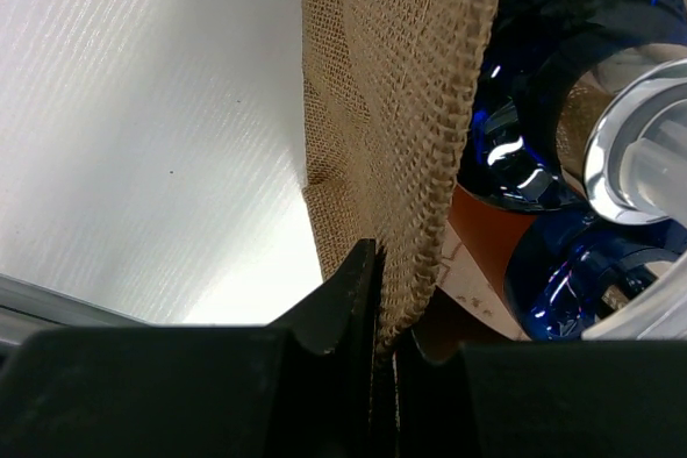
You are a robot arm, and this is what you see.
How far is it from the fingertips to the dark blue bottle @ (574,8)? Give it in m.
I'd put it at 0.092 metres.
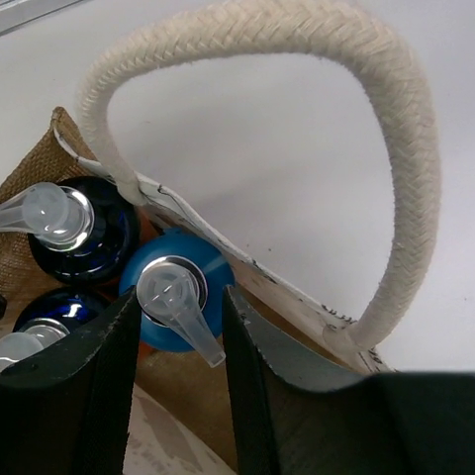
How far is it from the fingertips to the bag @ (332,30)? Give it in m.
I'd put it at 0.105 metres.
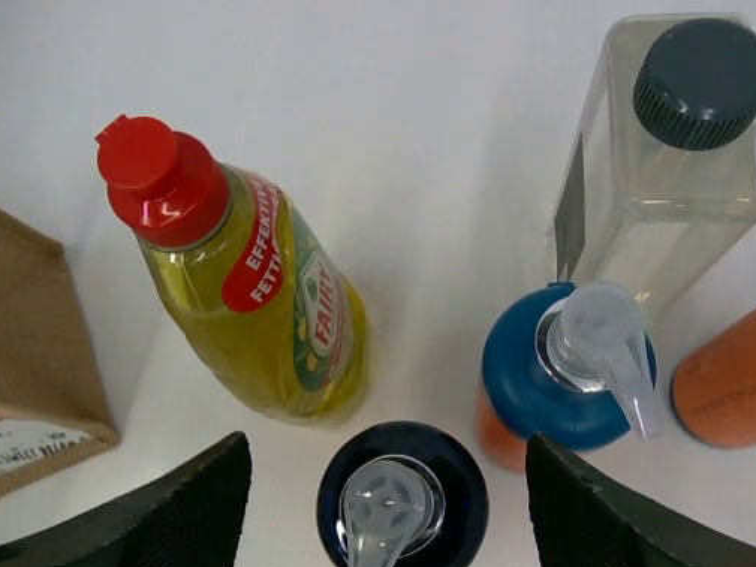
How far is it from the fingertips to the red-cap bottle @ (166,183)? Give it in m.
I'd put it at 0.085 metres.
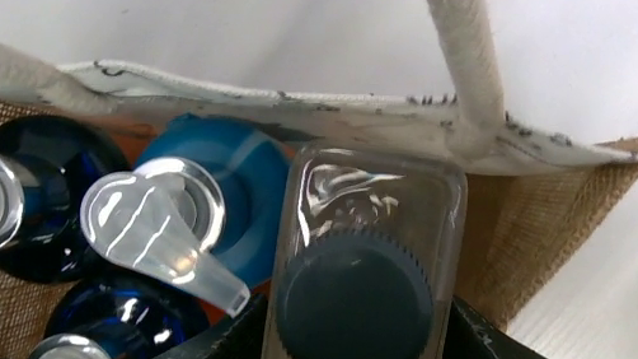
How far is it from the fingertips to the dark blue bottle @ (28,173)? Give it in m.
I'd put it at 0.097 metres.
